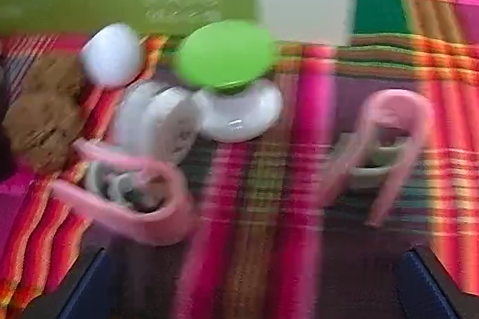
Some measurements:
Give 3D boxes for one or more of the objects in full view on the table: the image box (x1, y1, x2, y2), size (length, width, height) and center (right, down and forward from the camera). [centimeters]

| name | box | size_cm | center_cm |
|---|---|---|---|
| pink plastic clip | [50, 140, 196, 246] | [4.4, 2.3, 1.7] | [-3.5, 1.4, 13.2] |

